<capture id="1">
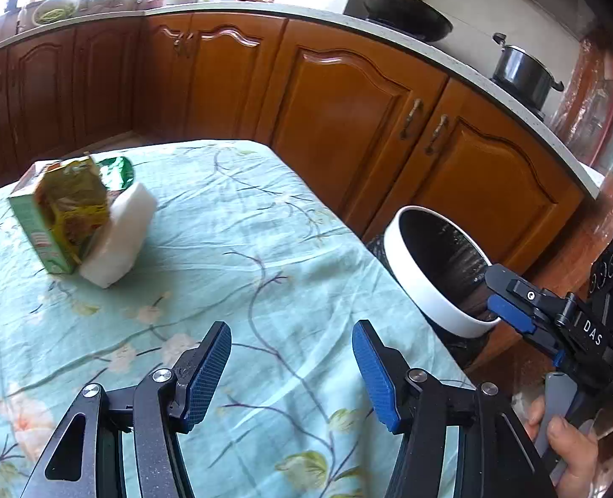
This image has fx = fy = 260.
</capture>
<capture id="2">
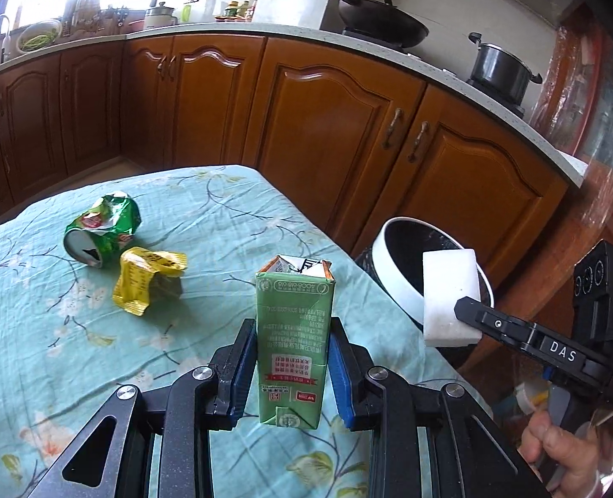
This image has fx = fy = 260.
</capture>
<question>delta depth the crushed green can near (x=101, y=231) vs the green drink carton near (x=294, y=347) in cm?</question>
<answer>By about 8.3 centimetres.</answer>
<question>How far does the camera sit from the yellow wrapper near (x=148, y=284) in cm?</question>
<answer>16.7 centimetres from the camera.</answer>
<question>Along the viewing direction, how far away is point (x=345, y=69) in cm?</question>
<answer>It's 52.8 centimetres away.</answer>
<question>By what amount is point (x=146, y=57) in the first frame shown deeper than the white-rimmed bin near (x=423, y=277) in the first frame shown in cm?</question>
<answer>Looks like 56.7 centimetres.</answer>
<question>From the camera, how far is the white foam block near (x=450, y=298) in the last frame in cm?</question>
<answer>I'd say 20.1 centimetres.</answer>
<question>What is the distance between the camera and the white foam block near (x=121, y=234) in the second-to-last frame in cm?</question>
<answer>Somewhere near 14.1 centimetres.</answer>
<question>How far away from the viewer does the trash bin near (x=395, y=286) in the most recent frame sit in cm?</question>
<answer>27.6 centimetres.</answer>
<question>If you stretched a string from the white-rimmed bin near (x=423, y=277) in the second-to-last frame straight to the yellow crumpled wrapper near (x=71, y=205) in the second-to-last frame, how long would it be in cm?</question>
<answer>Around 29.9 centimetres.</answer>
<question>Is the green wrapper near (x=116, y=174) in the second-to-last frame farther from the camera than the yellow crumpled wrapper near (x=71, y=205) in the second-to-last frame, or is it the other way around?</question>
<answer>The green wrapper, I'd say.</answer>
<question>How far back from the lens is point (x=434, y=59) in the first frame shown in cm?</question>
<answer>Point (x=434, y=59) in the first frame shown sits about 40.1 centimetres away.</answer>
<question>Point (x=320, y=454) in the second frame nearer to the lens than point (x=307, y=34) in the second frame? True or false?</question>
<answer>True</answer>
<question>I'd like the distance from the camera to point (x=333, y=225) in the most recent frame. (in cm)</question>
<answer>Roughly 78.1 centimetres.</answer>
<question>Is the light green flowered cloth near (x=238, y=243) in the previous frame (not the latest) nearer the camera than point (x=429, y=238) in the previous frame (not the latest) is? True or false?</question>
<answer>True</answer>
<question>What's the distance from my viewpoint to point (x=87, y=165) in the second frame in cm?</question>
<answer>96.7 centimetres or so.</answer>
